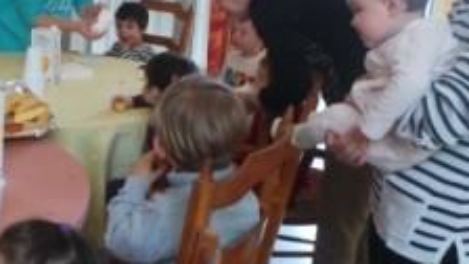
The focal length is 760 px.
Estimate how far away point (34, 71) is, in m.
2.293
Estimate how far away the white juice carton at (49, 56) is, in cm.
244.3
